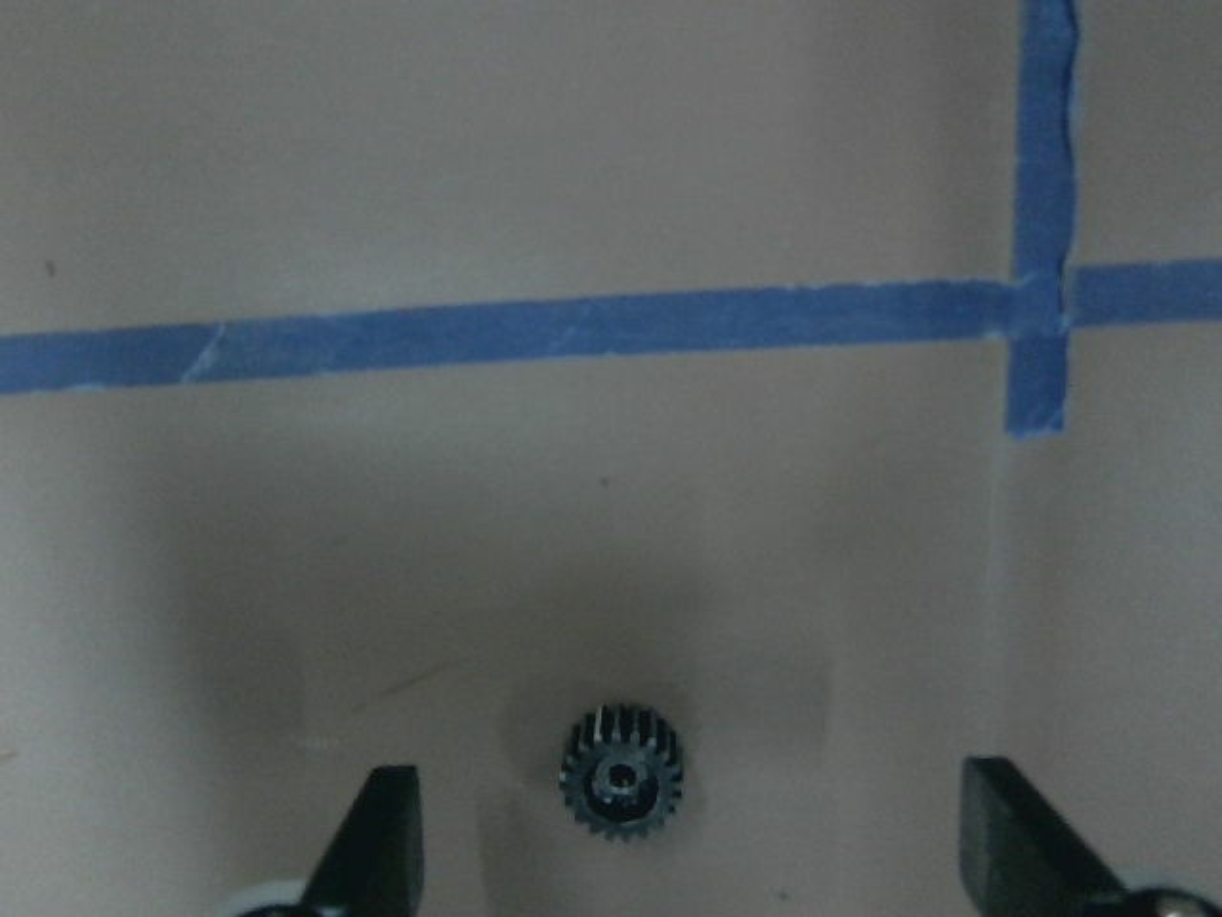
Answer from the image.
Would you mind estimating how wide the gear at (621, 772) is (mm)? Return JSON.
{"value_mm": 21}
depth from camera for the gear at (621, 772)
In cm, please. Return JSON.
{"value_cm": 16.0}
